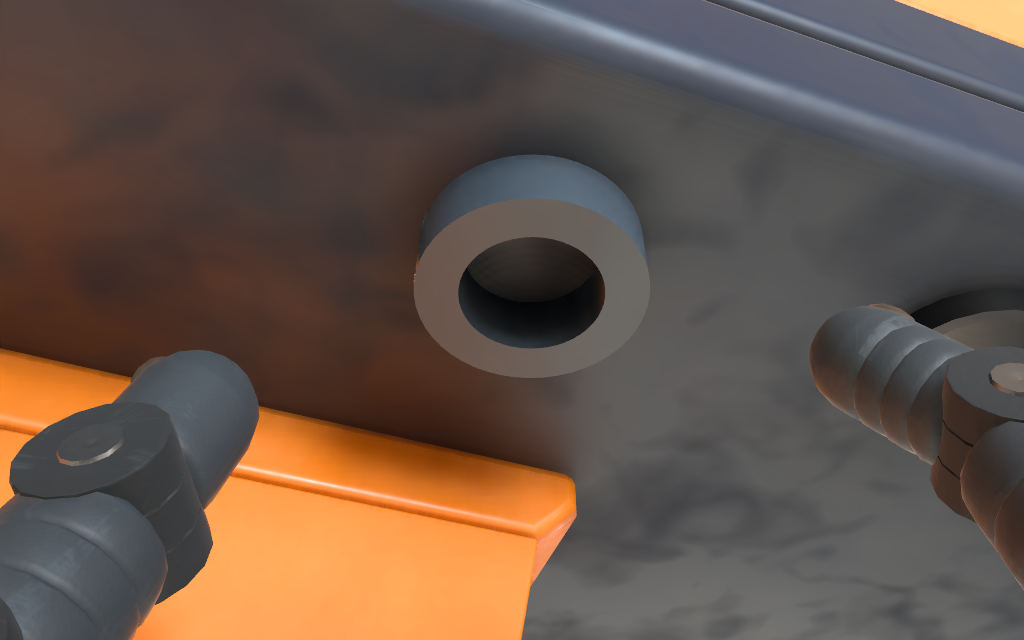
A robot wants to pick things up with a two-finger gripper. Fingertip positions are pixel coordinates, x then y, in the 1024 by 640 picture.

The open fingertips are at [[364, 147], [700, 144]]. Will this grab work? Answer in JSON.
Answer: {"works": false, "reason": "slips"}

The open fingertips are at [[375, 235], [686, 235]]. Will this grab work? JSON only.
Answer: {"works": true}

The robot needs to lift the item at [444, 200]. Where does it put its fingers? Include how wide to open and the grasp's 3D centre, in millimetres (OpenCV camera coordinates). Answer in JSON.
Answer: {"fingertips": [[369, 260], [693, 255]], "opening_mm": 69, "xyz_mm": [4, -13, 196]}

